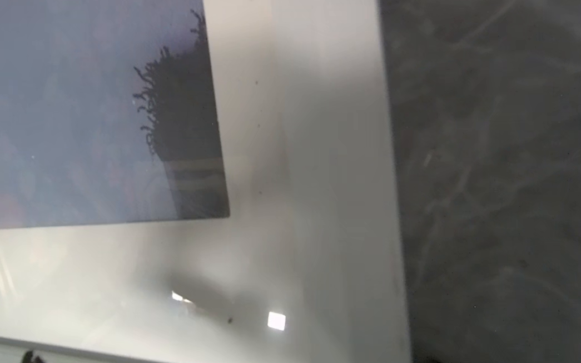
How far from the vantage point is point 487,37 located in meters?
0.089

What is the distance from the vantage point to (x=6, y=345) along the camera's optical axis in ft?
0.468

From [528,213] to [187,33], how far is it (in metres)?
0.093

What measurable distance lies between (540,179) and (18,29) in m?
0.161

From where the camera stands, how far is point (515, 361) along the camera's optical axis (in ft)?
0.319

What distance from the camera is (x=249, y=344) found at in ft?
0.380

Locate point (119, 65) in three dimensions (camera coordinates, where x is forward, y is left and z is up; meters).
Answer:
(0.110, 0.054, 0.035)

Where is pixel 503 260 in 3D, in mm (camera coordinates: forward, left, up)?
(95, -47, -17)

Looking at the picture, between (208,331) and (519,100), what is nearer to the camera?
(519,100)

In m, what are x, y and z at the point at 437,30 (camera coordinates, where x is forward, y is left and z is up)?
(0.091, -0.032, 0.032)

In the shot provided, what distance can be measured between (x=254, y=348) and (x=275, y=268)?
0.026m

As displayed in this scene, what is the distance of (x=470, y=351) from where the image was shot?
10.0 centimetres

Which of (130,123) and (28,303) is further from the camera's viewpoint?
(28,303)

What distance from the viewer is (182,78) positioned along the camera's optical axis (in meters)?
0.105

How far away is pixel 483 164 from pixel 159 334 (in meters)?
0.107

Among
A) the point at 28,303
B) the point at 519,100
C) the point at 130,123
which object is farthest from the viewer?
the point at 28,303

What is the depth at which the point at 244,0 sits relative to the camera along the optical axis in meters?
0.097

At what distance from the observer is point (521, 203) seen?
9.2 cm

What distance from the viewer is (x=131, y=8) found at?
4.14 inches

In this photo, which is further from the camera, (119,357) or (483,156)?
(119,357)

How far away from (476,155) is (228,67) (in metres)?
0.064

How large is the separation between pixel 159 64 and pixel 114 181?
0.040m

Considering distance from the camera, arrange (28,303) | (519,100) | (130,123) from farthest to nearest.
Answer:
1. (28,303)
2. (130,123)
3. (519,100)
